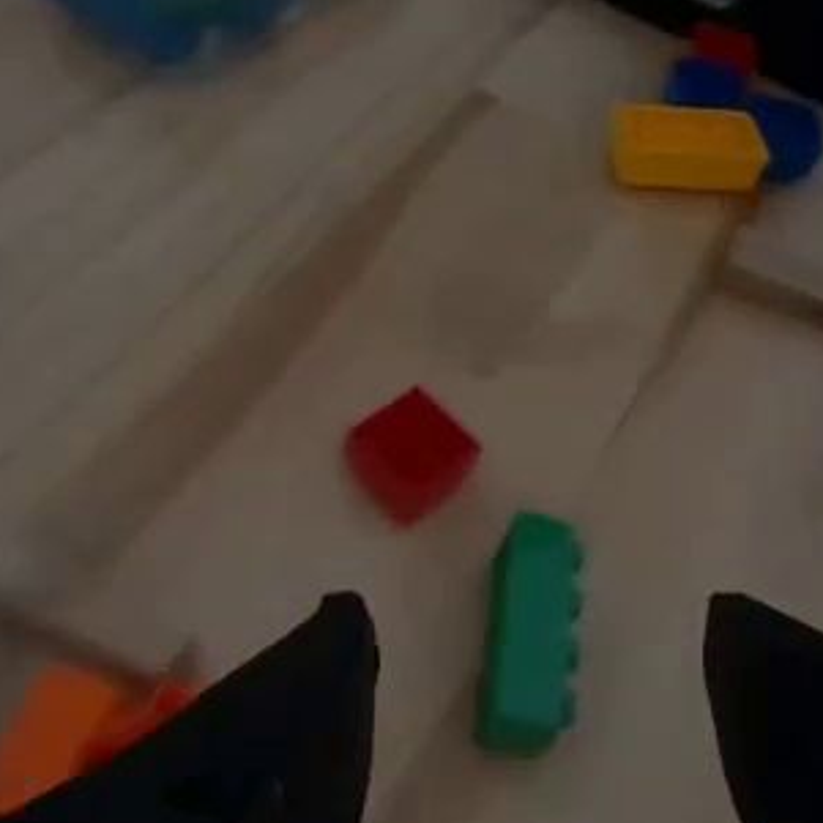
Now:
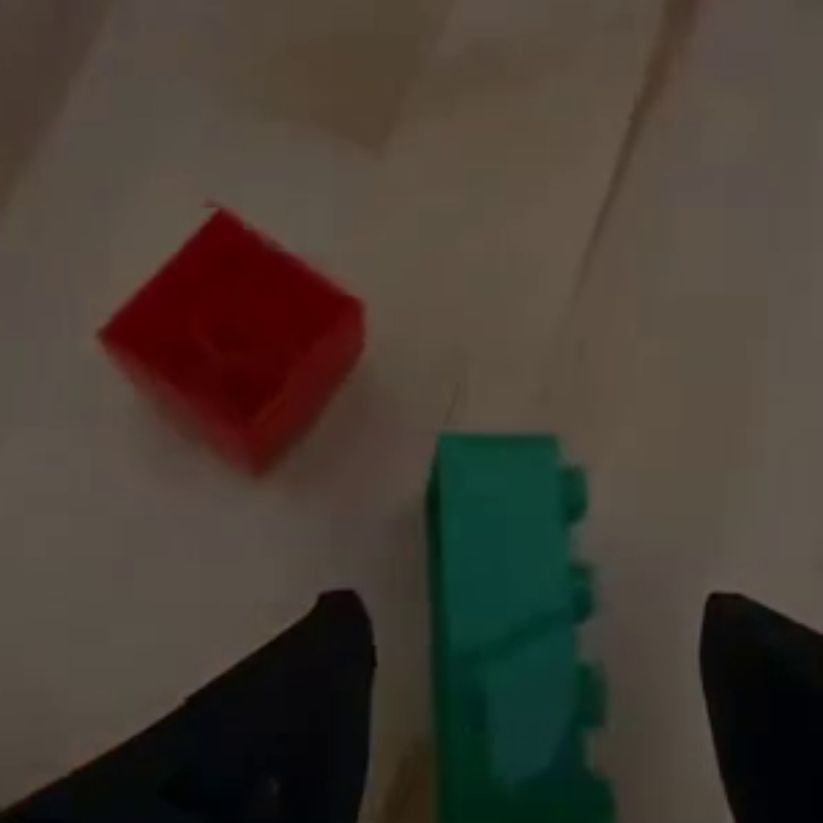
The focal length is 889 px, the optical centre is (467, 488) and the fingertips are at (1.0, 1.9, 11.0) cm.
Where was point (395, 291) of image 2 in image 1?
[496, 448]
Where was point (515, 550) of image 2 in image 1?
[545, 574]
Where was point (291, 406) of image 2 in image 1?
[435, 489]
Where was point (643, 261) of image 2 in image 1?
[636, 458]
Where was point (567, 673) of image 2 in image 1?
[561, 644]
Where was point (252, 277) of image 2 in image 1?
[430, 420]
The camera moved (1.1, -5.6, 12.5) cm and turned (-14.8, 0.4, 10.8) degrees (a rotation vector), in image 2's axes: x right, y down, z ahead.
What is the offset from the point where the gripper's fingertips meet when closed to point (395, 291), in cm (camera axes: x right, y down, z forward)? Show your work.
Match in image 1: (496, 448)
Lens distortion: small
Corrected for the turn = (496, 448) rotated by (14.8, -0.4, -10.8) degrees = (460, 207)
Parallax in y = 207 - 291 = -84 px
Pixels from centre = 207 - 488 = -281 px
Depth = (focal length * move down - pixels from centre * move ahead) / parallax = (889 * (-5.6) - (-281) * 12.5) / (-84) = (-4978.4 - (-3512.5)) / (-84) = -1465.9 / (-84) = 17.5 cm
Right of the camera = (x - centre x) * depth / focal length = (395 - 467) * 17.5 / 889 = -1.4 cm
Down from the camera = (y - centre y) * depth / focal length = (291 - 488) * 17.5 / 889 = -3.9 cm
Offset = (right, down, depth) - fingertips = (-1.4, -3.9, 17.5) - (1.0, 1.9, 11.0) = (-2.4, -5.8, 6.5) cm
If I closed now, would that point be between the fingertips? no
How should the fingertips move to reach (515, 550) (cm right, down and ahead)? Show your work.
Match in image 1: (545, 574)
Lens distortion: small
Corrected for the turn = (545, 574) rotated by (14.8, -0.4, -10.8) degrees = (533, 328)
Parallax in y = 328 - 550 = -222 px
Pixels from centre = 328 - 488 = -160 px
Depth = (focal length * move down - pixels from centre * move ahead) / parallax = (889 * (-5.6) - (-160) * 12.5) / (-222) = (-4978.4 - (-2000)) / (-222) = -2978.4 / (-222) = 13.4 cm
Right of the camera = (x - centre x) * depth / focal length = (515 - 467) * 13.4 / 889 = 0.7 cm
Down from the camera = (y - centre y) * depth / focal length = (550 - 488) * 13.4 / 889 = 0.9 cm
Offset = (right, down, depth) - fingertips = (0.7, 0.9, 13.4) - (1.0, 1.9, 11.0) = (-0.3, -1.0, 2.4) cm
If I closed now, would that point be between the fingertips? no
